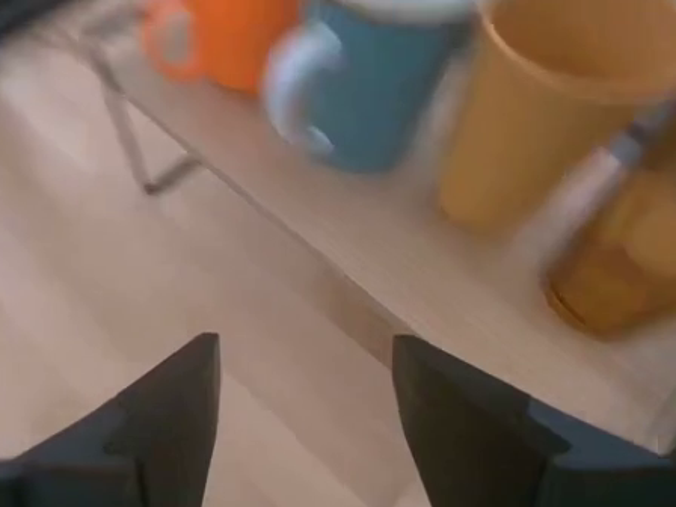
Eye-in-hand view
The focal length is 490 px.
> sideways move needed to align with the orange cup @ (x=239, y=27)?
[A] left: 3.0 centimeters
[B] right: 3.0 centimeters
A
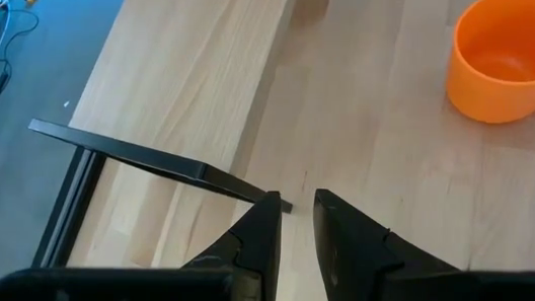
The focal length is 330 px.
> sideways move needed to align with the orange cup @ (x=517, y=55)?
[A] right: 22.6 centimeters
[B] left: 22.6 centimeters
A
